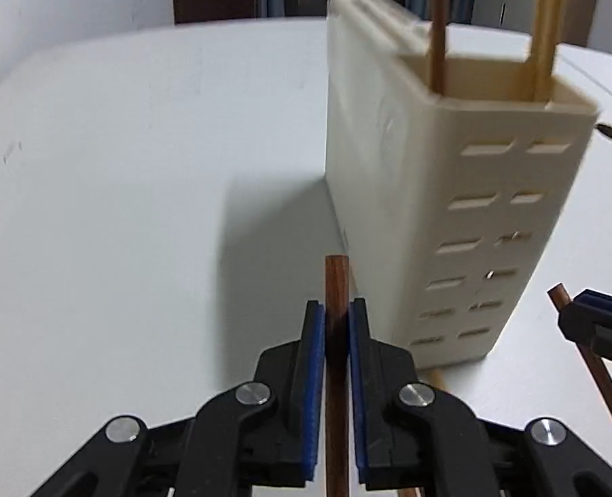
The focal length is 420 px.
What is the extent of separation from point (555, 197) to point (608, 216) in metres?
0.271

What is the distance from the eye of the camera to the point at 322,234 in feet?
1.078

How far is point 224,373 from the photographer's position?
24.7 cm

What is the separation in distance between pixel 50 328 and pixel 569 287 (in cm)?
39.0

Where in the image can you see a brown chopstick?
(337, 439)

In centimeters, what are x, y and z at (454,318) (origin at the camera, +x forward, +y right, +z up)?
(19.7, 7.3, -3.6)

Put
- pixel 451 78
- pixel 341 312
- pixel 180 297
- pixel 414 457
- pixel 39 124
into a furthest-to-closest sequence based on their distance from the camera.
pixel 39 124
pixel 180 297
pixel 451 78
pixel 341 312
pixel 414 457

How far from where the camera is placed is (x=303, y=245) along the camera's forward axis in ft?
1.058

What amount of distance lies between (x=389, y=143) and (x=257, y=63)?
1.601ft

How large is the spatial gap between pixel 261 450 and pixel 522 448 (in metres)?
0.047

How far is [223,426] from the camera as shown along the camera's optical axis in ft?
0.233

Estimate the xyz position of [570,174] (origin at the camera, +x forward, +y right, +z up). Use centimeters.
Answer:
(13.6, 10.2, 2.7)

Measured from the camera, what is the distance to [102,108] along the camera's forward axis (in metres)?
0.499

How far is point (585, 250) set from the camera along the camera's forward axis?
11.76 inches

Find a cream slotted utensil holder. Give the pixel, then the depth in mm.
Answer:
[456,195], 142 mm

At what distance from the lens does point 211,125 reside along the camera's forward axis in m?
0.451

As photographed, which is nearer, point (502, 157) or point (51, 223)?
point (502, 157)

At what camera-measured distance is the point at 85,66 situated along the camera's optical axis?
0.624 meters

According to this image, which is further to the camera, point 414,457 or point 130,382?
point 130,382
